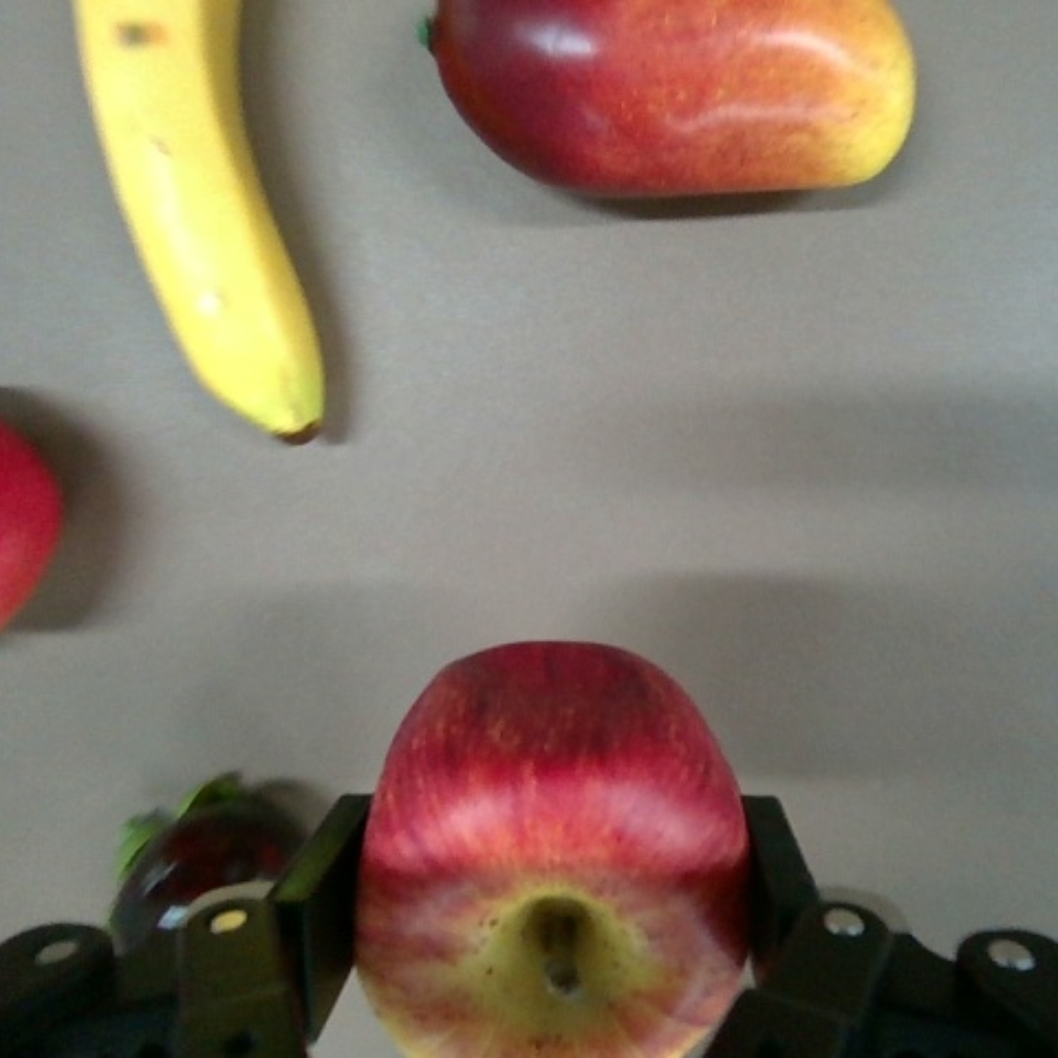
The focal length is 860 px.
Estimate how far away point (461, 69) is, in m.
0.205
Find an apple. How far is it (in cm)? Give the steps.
Location: (552, 909)
Endpoints: (364, 849), (748, 849)
Size in the image = 748 - 364 = 384 px
Real size ≈ 5.9 cm
Distance from the camera = focal length * real size / size in the image = 860 * 5.9 / 384 = 13.2 cm
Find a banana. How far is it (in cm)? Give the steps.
Location: (159, 60)
Endpoints: (132, 233), (268, 203)
Size in the image = sqrt((268 - 132)^2 + (233 - 203)^2) = 139 px
Real size ≈ 3.6 cm
Distance from the camera = focal length * real size / size in the image = 860 * 3.6 / 139 = 22.3 cm
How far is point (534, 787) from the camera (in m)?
0.125
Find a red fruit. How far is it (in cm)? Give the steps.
Location: (607, 98)
Endpoints: (450, 98), (913, 98)
Size in the image = 913 - 450 = 463 px
Real size ≈ 11.5 cm
Distance from the camera = focal length * real size / size in the image = 860 * 11.5 / 463 = 21.4 cm
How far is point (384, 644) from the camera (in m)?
0.280
